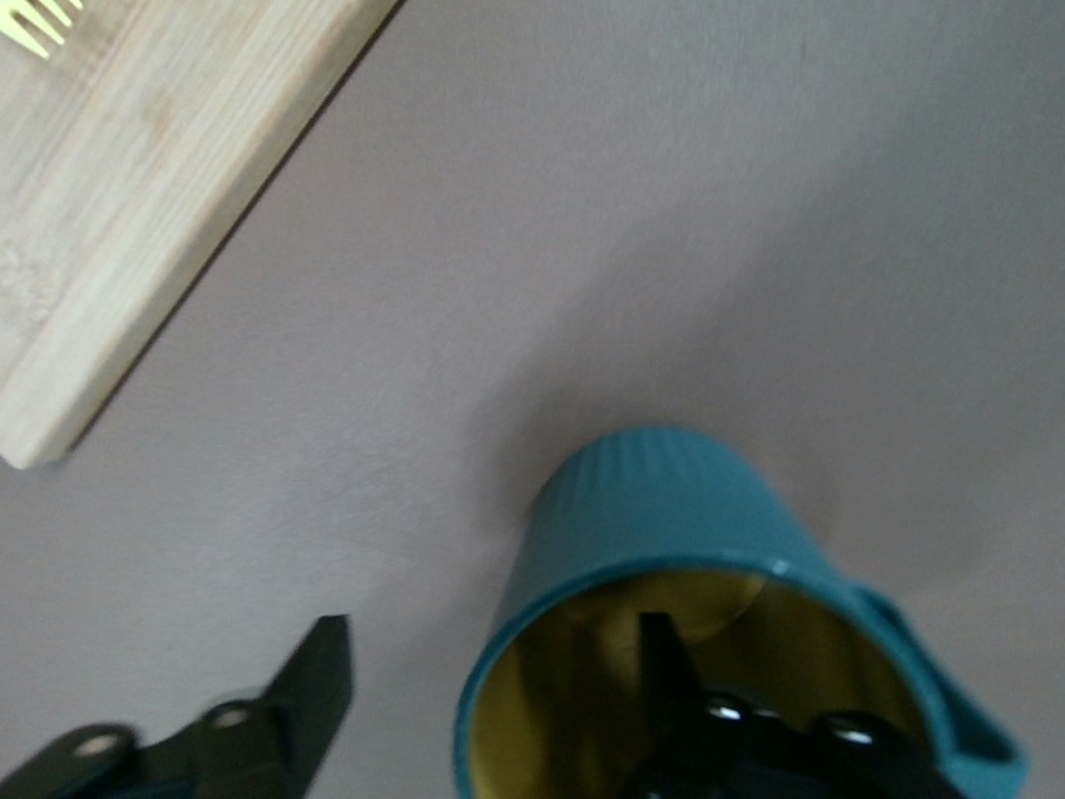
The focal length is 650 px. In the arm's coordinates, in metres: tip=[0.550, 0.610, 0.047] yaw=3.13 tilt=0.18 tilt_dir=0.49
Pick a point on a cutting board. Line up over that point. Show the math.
Cutting board: pixel (142, 137)
Going straight down, the gripper lands at: (494, 636)
Gap right in the image: about -0.102 m
Gap up in the image: about 0.129 m
Image right, in the arm's axes = (cos(yaw), sin(yaw)) = (cos(3.13), sin(3.13)) = (-1.000, 0.012)
Image up, in the arm's axes = (-sin(yaw), cos(yaw)) = (-0.012, -1.000)
Move = gap right * image right + gap up * image up = -0.102 * (-1.000, 0.012) + 0.129 * (-0.012, -1.000) = (0.100, -0.130) m
Target = tip + move = (0.550, 0.610) + (0.100, -0.130) = (0.650, 0.480) m
Distance to move = sqrt(0.100^2 + (-0.130)^2) = 0.164 m
Lined up before the move (within 0.02 m)? 0.164 >= 0.02, so no
